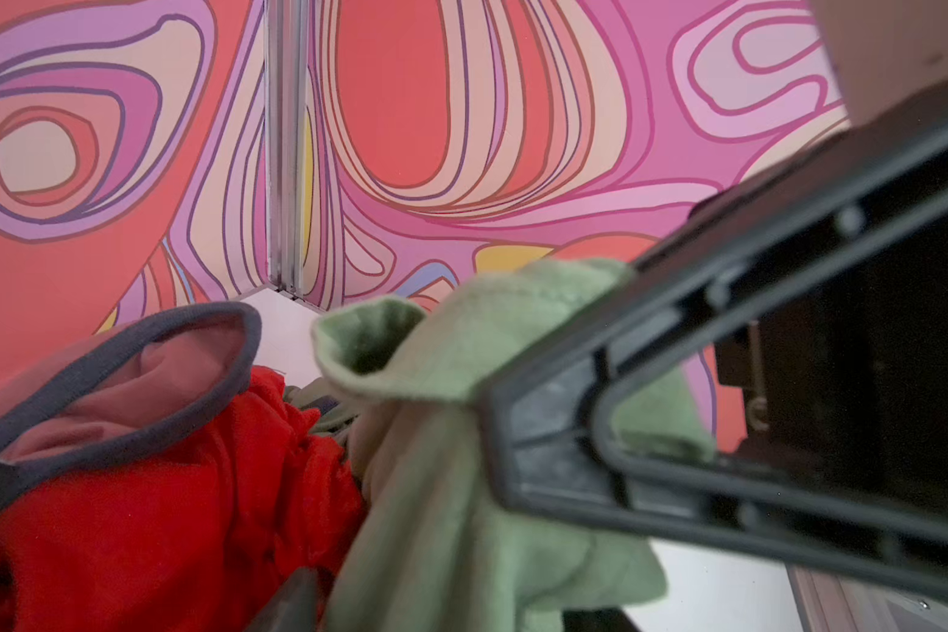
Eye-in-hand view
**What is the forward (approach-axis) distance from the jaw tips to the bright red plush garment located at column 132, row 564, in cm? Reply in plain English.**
The along-axis distance from the fingertips to the bright red plush garment located at column 132, row 564 works out to 2.2 cm.

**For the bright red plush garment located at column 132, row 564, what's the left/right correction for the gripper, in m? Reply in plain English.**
The side-to-side move that centers the gripper on the bright red plush garment located at column 132, row 564 is 0.090 m left.

